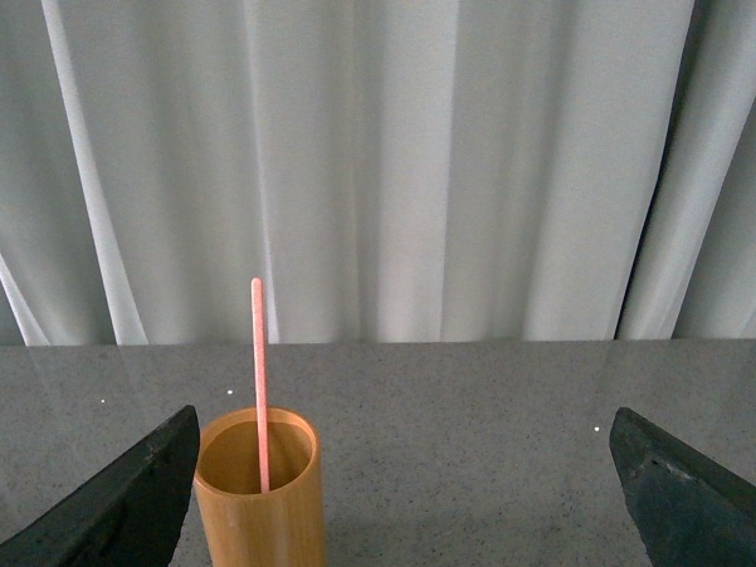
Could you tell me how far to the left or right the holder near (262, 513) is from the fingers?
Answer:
6.1cm left.
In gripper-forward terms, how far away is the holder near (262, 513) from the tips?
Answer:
11.1cm.
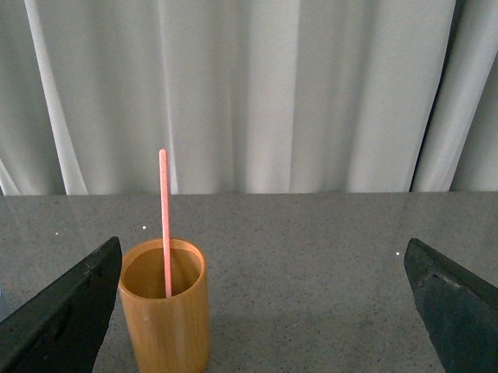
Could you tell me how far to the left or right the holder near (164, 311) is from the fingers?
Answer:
6.0cm left.
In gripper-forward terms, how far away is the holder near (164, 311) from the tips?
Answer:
11.0cm.
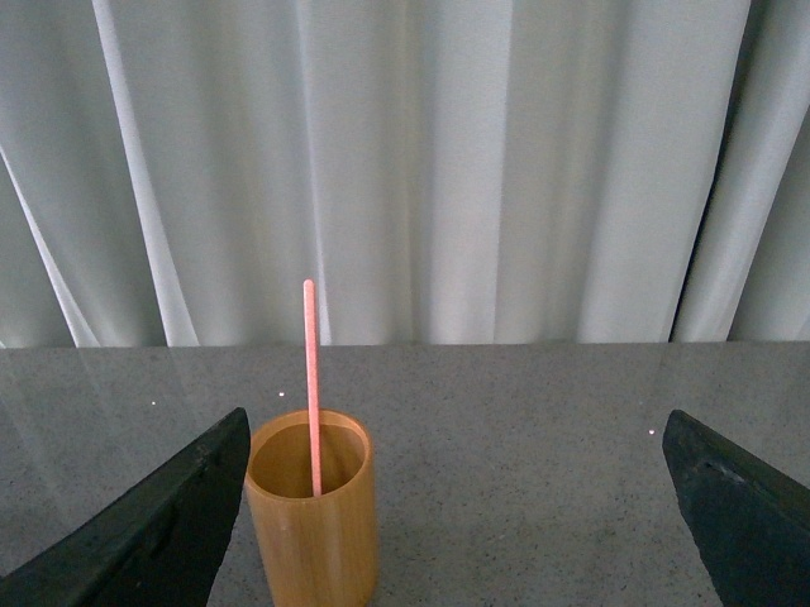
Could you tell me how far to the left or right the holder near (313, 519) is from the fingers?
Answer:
6.1cm left.
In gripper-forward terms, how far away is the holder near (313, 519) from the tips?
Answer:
11.0cm.
